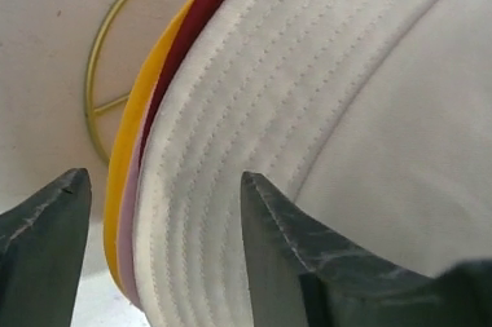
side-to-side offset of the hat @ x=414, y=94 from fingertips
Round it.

Best guess: 8 centimetres right.

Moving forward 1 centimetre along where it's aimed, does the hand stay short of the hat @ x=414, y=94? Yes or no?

Yes

